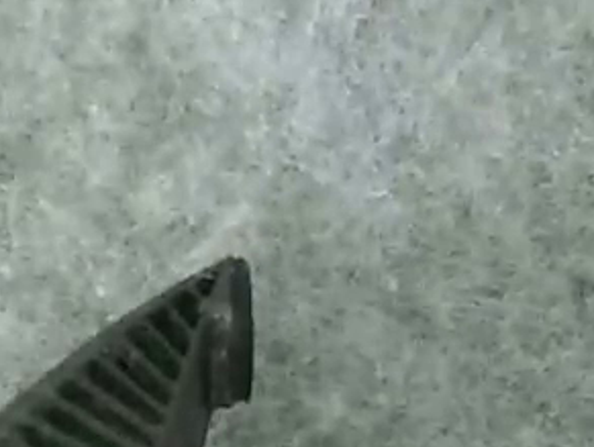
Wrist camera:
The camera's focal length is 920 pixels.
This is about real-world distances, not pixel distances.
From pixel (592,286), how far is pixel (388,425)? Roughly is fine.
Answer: The distance from pixel (592,286) to pixel (388,425) is 4 centimetres.
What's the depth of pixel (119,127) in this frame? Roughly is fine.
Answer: Pixel (119,127) appears at a camera distance of 13 centimetres.
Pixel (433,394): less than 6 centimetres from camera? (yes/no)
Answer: No.
